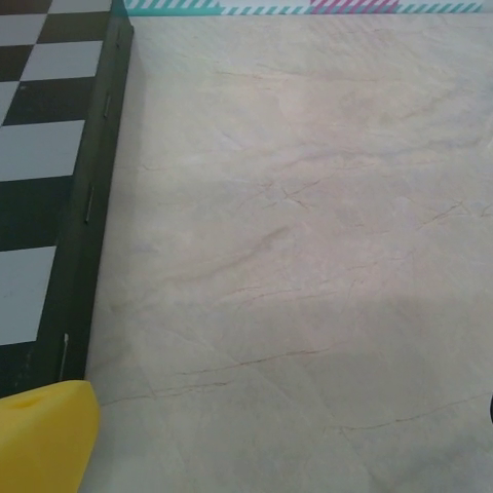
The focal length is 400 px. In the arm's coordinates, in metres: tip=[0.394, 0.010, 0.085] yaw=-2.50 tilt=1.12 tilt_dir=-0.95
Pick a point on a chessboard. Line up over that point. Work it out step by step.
Chessboard: pixel (47, 61)
Spot straight below the gripper: (290, 461)
Gap right in the picture ≈ -0.141 m
Gap up in the picture ≈ 0.200 m
Picture right, in the arm's axes = (cos(yaw), sin(yaw)) = (cos(-2.50), sin(-2.50)) = (-0.801, -0.598)
Picture up, in the arm's axes = (-sin(yaw), cos(yaw)) = (0.598, -0.801)
Move = gap right × picture right + gap up × picture up = -0.141 × (-0.801, -0.598) + 0.200 × (0.598, -0.801) = (0.233, -0.076) m
Goal = tip + move = (0.394, 0.010) + (0.233, -0.076) = (0.627, -0.066) m
Length of the move = √(0.233² + (-0.076)²) = 0.245 m
Lined up to begin with (within 0.02 m)? 0.245 ≥ 0.02, so no
